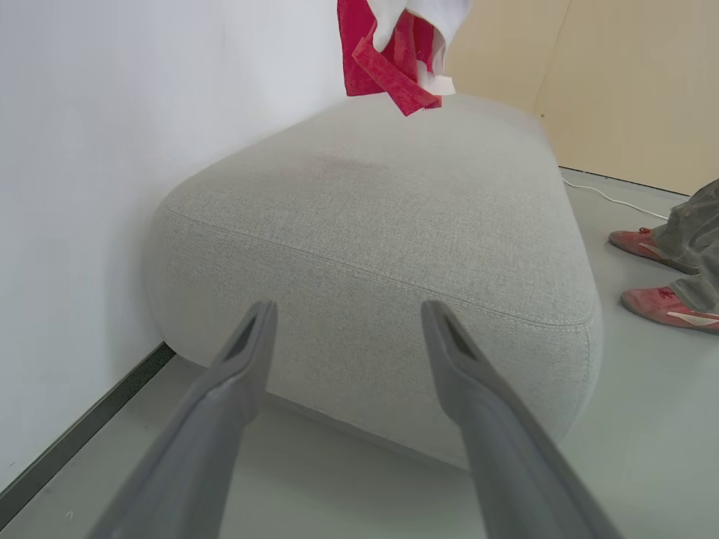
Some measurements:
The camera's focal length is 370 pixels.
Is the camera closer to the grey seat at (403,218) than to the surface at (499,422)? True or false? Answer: false
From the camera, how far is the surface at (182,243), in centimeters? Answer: 42.5 cm
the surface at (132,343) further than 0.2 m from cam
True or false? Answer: true
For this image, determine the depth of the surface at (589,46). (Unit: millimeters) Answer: 1364 mm
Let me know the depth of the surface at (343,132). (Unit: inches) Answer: 25.0 in
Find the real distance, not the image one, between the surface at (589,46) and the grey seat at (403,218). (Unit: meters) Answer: 1.495 m
